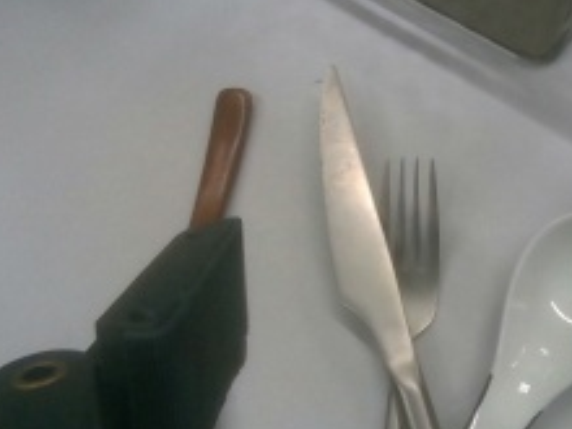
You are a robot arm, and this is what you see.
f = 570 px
Quick one: depth of the white ceramic spoon located at <529, 334>, in meters? No need to be exact.
0.17

Quick one: depth of the fork located at <412, 222>, in meters? No need to be exact.
0.21

Quick one: depth of the spot at pixel <526, 396>, in meters? No need to be exact.
0.16

Quick one: depth of the knife located at <362, 256>, in meters? No need to be exact.
0.20

Quick one: depth of the spot at pixel <9, 302>, in meters? No need to be exact.
0.24

Quick one: depth of the spot at pixel <310, 204>, in meters? No need to be exact.
0.23

I need the depth offset of the spot at pixel <224, 27> relative to the spot at pixel <557, 84>, please. (Unit: meters) No need to be exact.
0.06

closest to cam between the spot at pixel <347, 235> and the spot at pixel <157, 89>?
spot at pixel <347, 235>

